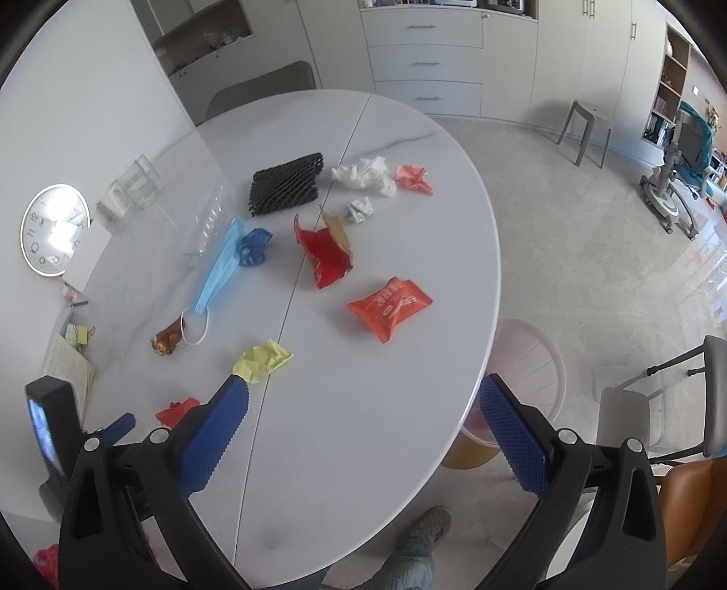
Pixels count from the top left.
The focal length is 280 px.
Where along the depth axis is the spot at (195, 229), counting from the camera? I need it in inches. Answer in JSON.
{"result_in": 14.0}
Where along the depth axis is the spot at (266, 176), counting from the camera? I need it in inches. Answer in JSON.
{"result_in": 16.7}
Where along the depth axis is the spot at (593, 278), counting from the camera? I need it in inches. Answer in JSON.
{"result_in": 40.2}
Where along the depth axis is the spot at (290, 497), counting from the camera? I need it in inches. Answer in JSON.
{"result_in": 8.8}
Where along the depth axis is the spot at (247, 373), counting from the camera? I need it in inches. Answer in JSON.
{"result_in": 10.8}
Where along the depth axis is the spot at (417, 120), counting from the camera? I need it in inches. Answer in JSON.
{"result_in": 19.3}
